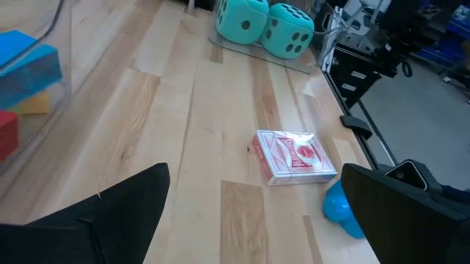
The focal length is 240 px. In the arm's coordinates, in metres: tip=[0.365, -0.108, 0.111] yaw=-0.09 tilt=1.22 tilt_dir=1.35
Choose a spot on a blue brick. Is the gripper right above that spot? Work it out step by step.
Blue brick: at (341, 208)
Where the gripper would land: below the image
Gap right in the image ~ 0.137 m
Gap up in the image ~ 0.065 m
Image right, in the arm's axes = (cos(yaw), sin(yaw)) = (cos(-0.09), sin(-0.09)) = (0.996, -0.090)
Image up, in the arm's axes = (-sin(yaw), cos(yaw)) = (0.090, 0.996)
Move = gap right * image right + gap up * image up = 0.137 * (0.996, -0.090) + 0.065 * (0.090, 0.996) = (0.142, 0.052) m
Target = tip + move = (0.365, -0.108) + (0.142, 0.052) = (0.507, -0.056) m
Distance to move = sqrt(0.142**2 + 0.052**2) = 0.151 m
Lined up (within 0.02 m)? 0.151 >= 0.02, so no
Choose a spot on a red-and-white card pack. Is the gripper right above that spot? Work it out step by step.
Red-and-white card pack: at (294, 157)
Where the gripper would land: below the image
Gap right in the image ~ 0.092 m
Gap up in the image ~ 0.122 m
Image right, in the arm's axes = (cos(yaw), sin(yaw)) = (cos(-0.09), sin(-0.09)) = (0.996, -0.090)
Image up, in the arm's axes = (-sin(yaw), cos(yaw)) = (0.090, 0.996)
Move = gap right * image right + gap up * image up = 0.092 * (0.996, -0.090) + 0.122 * (0.090, 0.996) = (0.103, 0.113) m
Target = tip + move = (0.365, -0.108) + (0.103, 0.113) = (0.468, 0.005) m
Distance to move = sqrt(0.103**2 + 0.113**2) = 0.153 m
Lined up (within 0.02 m)? 0.153 >= 0.02, so no
